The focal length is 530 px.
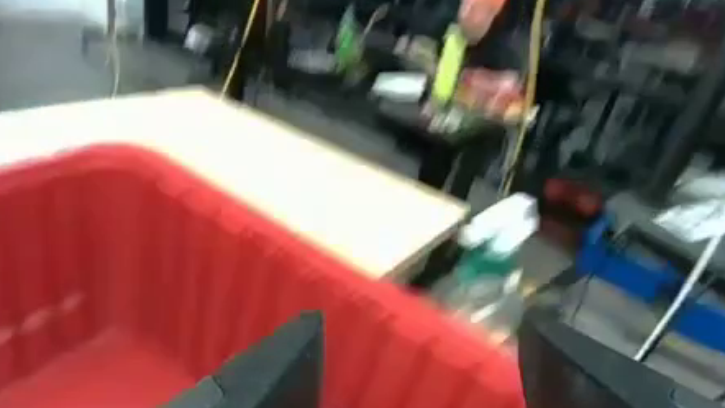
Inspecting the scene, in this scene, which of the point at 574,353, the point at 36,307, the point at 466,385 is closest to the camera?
the point at 574,353

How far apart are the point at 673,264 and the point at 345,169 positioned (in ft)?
1.824

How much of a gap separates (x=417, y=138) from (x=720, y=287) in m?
1.224

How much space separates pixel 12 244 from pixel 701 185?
1055 millimetres

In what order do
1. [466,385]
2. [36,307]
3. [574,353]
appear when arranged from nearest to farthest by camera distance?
[574,353] < [466,385] < [36,307]

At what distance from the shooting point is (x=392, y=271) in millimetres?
697

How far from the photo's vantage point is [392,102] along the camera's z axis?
1.902 metres

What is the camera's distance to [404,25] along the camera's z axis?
223.4 centimetres

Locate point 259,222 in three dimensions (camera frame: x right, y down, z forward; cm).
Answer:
(-8.4, 1.5, 43.4)

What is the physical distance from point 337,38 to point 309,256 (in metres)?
1.719

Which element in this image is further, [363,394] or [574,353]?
[363,394]

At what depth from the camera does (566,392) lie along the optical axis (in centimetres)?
8.1

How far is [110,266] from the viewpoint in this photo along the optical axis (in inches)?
20.16

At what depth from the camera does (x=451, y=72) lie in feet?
6.185

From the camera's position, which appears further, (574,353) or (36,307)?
(36,307)

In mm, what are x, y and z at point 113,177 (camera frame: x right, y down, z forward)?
(-222, -23, 472)

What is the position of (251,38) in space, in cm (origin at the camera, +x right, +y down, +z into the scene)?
(-38.5, -57.1, 187.9)

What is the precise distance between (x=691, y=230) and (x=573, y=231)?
1.898m

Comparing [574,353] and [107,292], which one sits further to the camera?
[107,292]

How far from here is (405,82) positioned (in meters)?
1.931

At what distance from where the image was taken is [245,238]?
43.3 centimetres

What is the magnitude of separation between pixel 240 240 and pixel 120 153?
0.465ft

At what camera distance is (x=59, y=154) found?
0.448 metres
